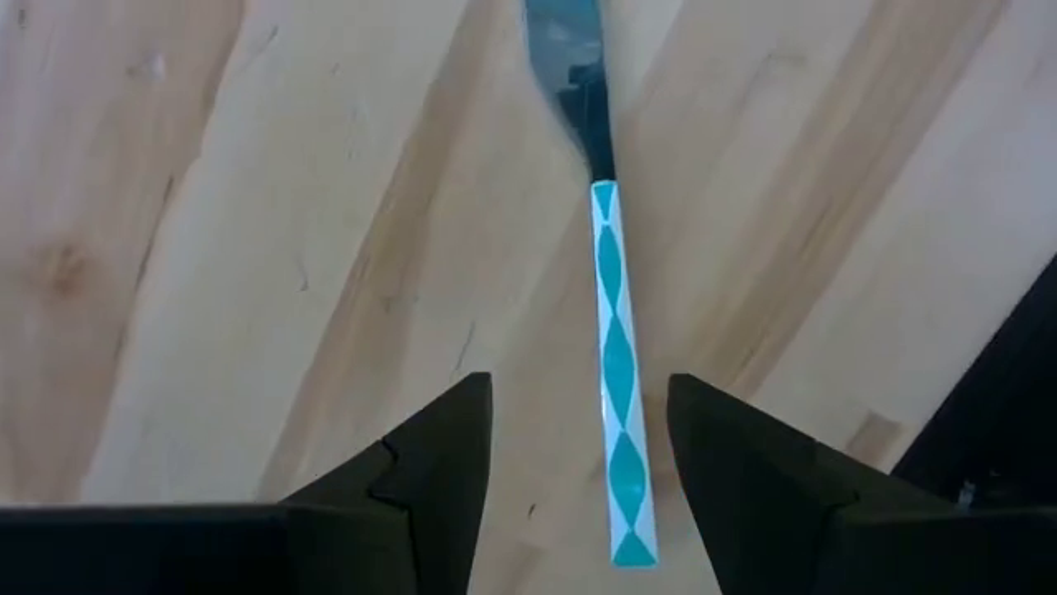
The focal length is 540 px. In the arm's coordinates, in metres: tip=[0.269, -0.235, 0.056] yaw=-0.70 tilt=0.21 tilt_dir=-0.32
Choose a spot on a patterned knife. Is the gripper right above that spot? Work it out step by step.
Patterned knife: pixel (564, 27)
Spot straight below the gripper: (537, 326)
Error right in the image ~ 0.006 m
Error up in the image ~ 0.078 m
Image right, in the arm's axes = (cos(yaw), sin(yaw)) = (cos(-0.70), sin(-0.70)) = (0.765, -0.644)
Image up, in the arm's axes = (-sin(yaw), cos(yaw)) = (0.644, 0.765)
Move = error right * image right + error up * image up = 0.006 * (0.765, -0.644) + 0.078 * (0.644, 0.765) = (0.055, 0.056) m
Goal = tip + move = (0.269, -0.235) + (0.055, 0.056) = (0.324, -0.179) m
Distance to move = sqrt(0.055**2 + 0.056**2) = 0.078 m
Lined up (within 0.02 m)? 0.078 >= 0.02, so no
